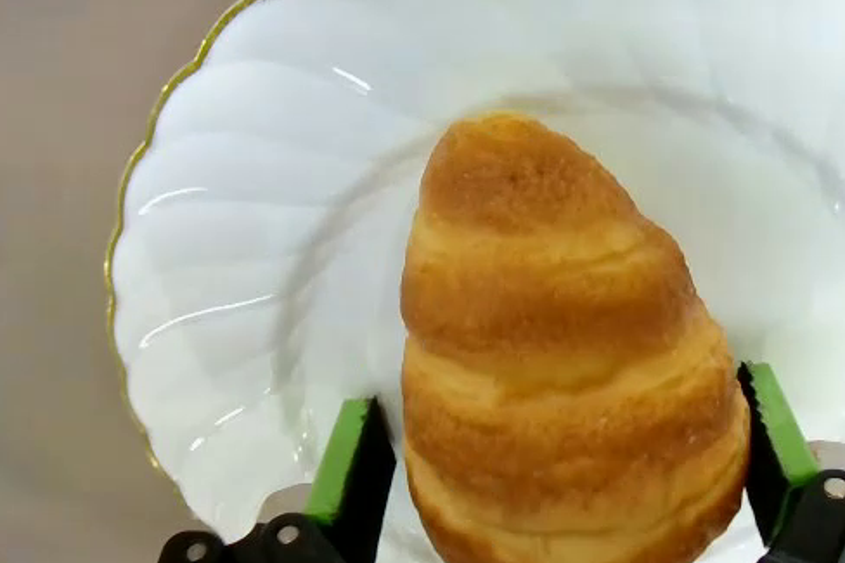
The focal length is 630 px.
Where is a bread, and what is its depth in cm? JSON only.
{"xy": [558, 380], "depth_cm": 9.6}
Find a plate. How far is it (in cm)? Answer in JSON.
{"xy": [818, 111], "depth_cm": 10.5}
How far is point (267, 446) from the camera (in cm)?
14.0
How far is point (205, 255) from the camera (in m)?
0.12
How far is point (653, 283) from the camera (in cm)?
9.9
